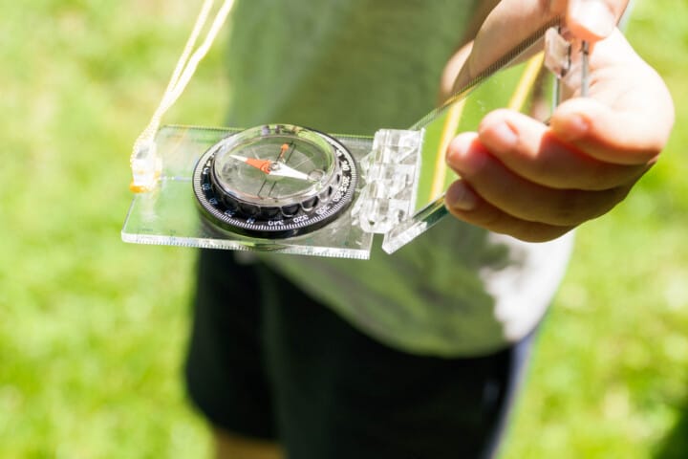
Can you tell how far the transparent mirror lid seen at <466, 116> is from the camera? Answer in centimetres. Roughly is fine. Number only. 37
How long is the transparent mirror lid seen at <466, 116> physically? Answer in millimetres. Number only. 77
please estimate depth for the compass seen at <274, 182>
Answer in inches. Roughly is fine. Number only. 15
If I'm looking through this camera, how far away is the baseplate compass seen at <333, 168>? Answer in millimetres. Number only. 385
